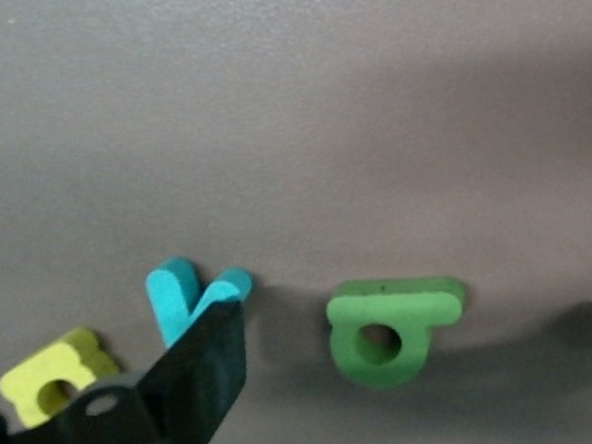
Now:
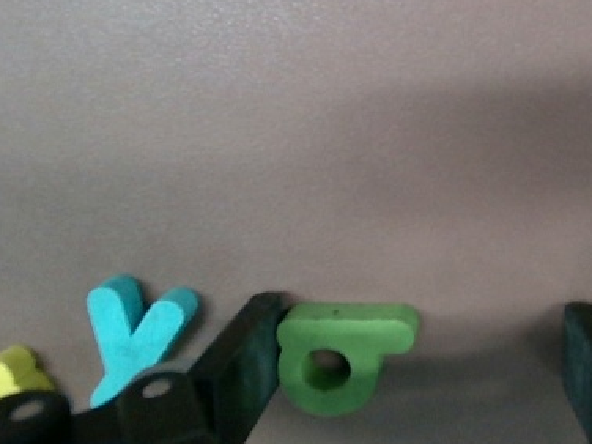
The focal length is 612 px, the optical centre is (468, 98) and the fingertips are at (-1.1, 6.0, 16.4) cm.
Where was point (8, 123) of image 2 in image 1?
[60, 113]
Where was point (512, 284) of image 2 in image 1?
[560, 255]
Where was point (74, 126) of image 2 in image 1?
[125, 114]
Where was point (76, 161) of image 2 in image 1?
[127, 148]
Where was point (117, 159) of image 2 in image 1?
[167, 145]
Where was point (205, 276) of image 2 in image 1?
[257, 256]
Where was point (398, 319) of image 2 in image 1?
[446, 291]
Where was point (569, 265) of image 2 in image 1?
out of view
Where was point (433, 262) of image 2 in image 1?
[480, 235]
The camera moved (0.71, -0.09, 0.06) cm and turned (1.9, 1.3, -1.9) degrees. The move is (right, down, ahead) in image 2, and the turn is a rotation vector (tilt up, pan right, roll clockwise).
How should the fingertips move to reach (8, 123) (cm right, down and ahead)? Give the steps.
Same point in image 1: (60, 113)
Lens distortion: small
Without the rotation = (60, 113) rotated by (-1.9, -1.3, 1.9) degrees = (39, 120)
Parallax in x = 39 − 8 = 31 px
Pixels from centre = 39 − 468 = -429 px
Depth = (focal length × move right − pixels from centre × move ahead) ÷ parallax = (612 × 0.71 − (-429) × 0.06) ÷ 31 = (434.52 − (-25.74)) ÷ 31 = 460.26 ÷ 31 = 14.8 cm
Right of the camera ≈ -11.3 cm
Down from the camera ≈ 0.6 cm
From the fingertips = (right, down, depth) − fingertips = (-11.3, 0.6, 14.8) − (-1.1, 6.0, 16.4) = (-10.2, -5.4, -1.6) cm
Between the fingers? no
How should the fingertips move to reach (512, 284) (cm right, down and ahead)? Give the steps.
Same point in image 1: (560, 255)
Lens distortion: small
Without the rotation = (560, 255) rotated by (-1.9, -1.3, 1.9) degrees = (541, 279)
Parallax in x = 541 − 512 = 29 px
Pixels from centre = 541 − 468 = 73 px
Depth = (focal length × move right − pixels from centre × move ahead) ÷ parallax = (612 × 0.71 − 73 × 0.06) ÷ 29 = (434.52 − 4.38) ÷ 29 = 430.14 ÷ 29 = 14.8 cm
Right of the camera = (x − centre x) × depth ÷ focal length = (512 − 468) × 14.8 ÷ 612 = 1.1 cm
Down from the camera = (y − centre y) × depth ÷ focal length = (284 − 98) × 14.8 ÷ 612 = 4.5 cm
From the fingertips = (right, down, depth) − fingertips = (1.1, 4.5, 14.8) − (-1.1, 6.0, 16.4) = (2.2, -1.5, -1.6) cm
Between the fingers? maybe
